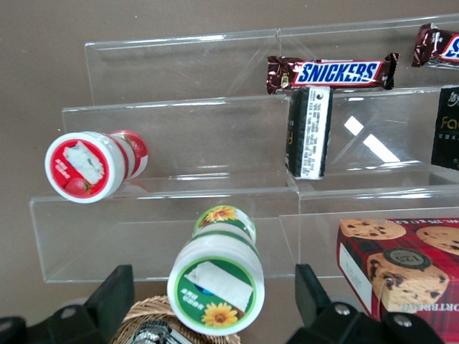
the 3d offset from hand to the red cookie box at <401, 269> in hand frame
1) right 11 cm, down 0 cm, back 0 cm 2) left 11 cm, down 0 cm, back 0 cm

1)

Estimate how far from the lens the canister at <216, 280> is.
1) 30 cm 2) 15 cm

2)

